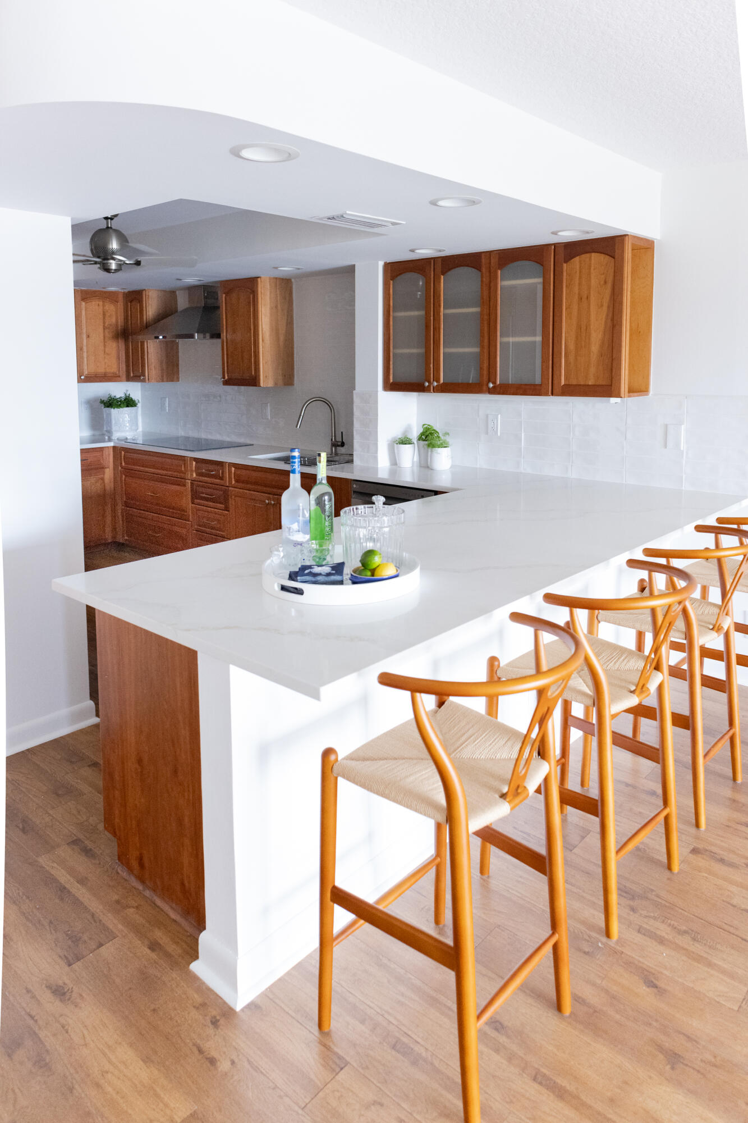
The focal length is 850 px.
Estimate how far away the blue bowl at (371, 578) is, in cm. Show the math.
Edge pixels: (349, 578), (399, 575)
Physical size ≈ 12.7 cm
Apparent size = √((399 − 349)² + (578 − 575)²) = 50 px
Distance = focal length × physical size ÷ apparent size = 850 × 12.7 ÷ 50 = 215.9 cm
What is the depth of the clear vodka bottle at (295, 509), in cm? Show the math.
Edge pixels: (296, 448), (295, 569)
Physical size ≈ 35.2 cm
Apparent size = √((296 − 295)² + (569 − 448)²) = 121 px
Distance = focal length × physical size ÷ apparent size = 850 × 35.2 ÷ 121 = 247.3 cm
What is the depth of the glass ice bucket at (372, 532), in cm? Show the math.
Edge pixels: (381, 495), (351, 569)
Physical size ≈ 22.0 cm
Apparent size = √((381 − 351)² + (569 − 495)²) = 80 px
Distance = focal length × physical size ÷ apparent size = 850 × 22.0 ÷ 80 = 233.8 cm
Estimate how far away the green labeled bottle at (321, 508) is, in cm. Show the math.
Edge pixels: (322, 451), (321, 565)
Physical size ≈ 32.5 cm
Apparent size = √((322 − 321)² + (565 − 451)²) = 114 px
Distance = focal length × physical size ÷ apparent size = 850 × 32.5 ÷ 114 = 242.3 cm
